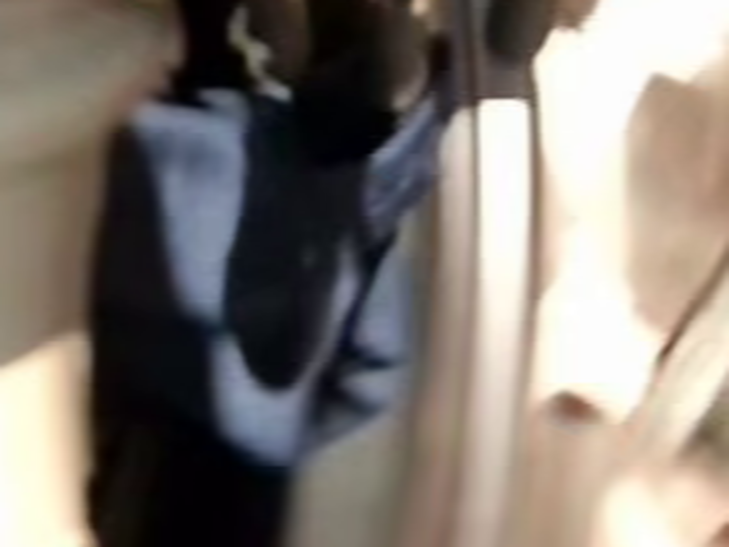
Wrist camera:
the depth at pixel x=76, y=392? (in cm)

It's roughly 8.8 cm from the lens.

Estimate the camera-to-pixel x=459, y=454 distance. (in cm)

That's 16.0 cm.

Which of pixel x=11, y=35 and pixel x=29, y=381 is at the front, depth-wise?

Pixel x=11, y=35 is closer.

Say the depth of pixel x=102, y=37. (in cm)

Maybe 5.9 cm.

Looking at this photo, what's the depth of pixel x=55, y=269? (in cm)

About 7.3 cm from the camera.

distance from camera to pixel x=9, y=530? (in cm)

It's about 7.7 cm away.

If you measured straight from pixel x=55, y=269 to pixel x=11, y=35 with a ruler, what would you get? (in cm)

About 2.5 cm, straight-line.

